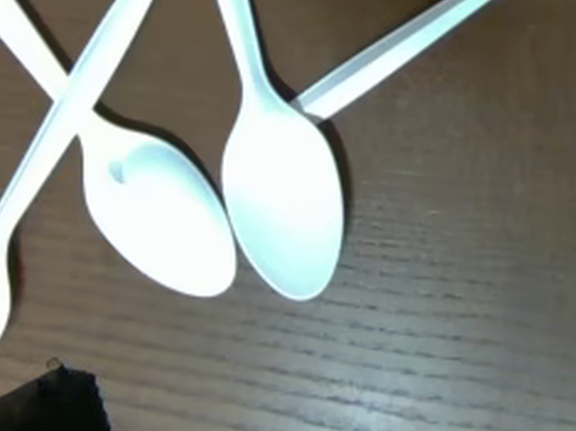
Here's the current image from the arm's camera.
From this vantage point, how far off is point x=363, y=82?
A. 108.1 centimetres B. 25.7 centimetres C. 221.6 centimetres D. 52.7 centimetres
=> B
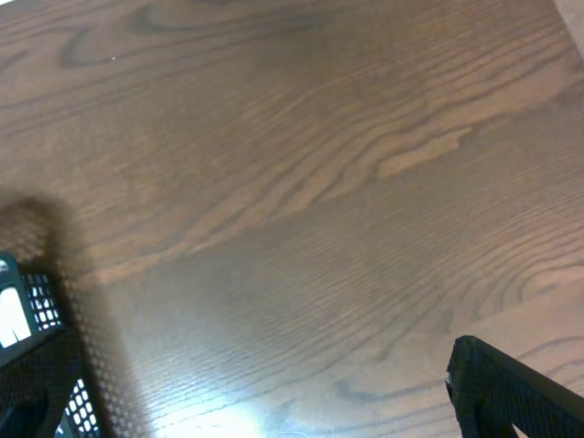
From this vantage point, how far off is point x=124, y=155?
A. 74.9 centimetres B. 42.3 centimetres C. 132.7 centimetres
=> B
